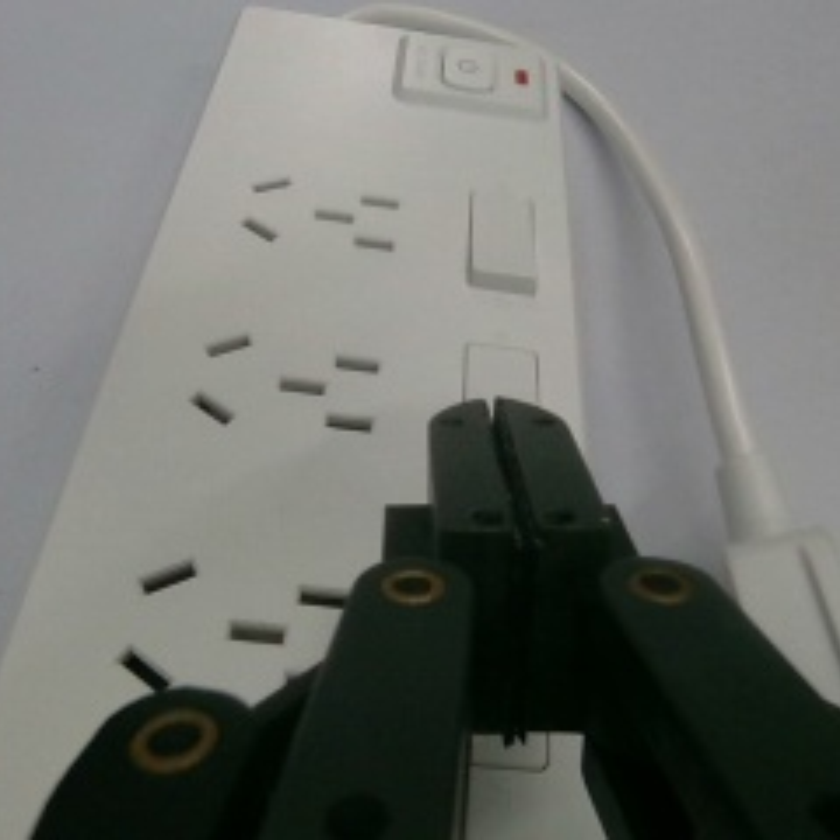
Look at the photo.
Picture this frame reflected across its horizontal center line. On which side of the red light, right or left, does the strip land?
left
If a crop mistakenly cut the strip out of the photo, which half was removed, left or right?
left
